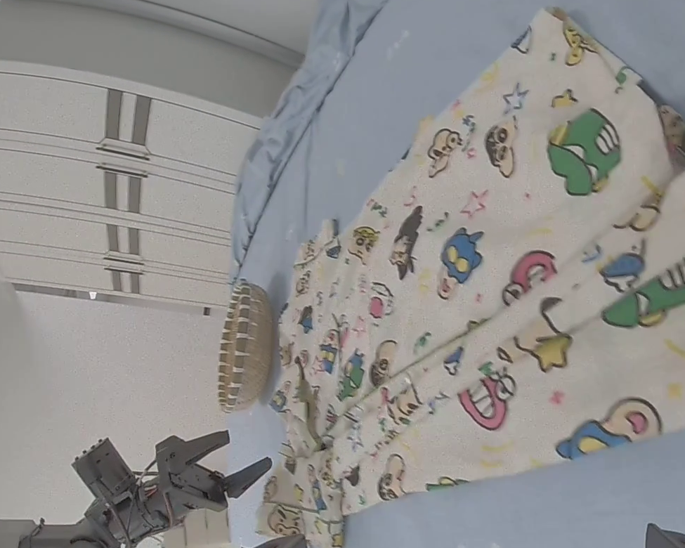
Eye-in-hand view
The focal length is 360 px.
The spot at x=462, y=311 appears at a camera distance of 24 centimetres.
For the spot at x=407, y=135 versus the spot at x=256, y=311, closer to the camera is the spot at x=407, y=135.
The distance between the camera and the spot at x=393, y=171 comes out to 38 centimetres.
The camera's distance to the spot at x=444, y=195 is greater than its distance to the spot at x=546, y=481 by 14 centimetres.
The vector from the spot at x=444, y=195 to the spot at x=462, y=311 has a length of 10 centimetres.
The camera is separated from the spot at x=404, y=190 by 36 centimetres.
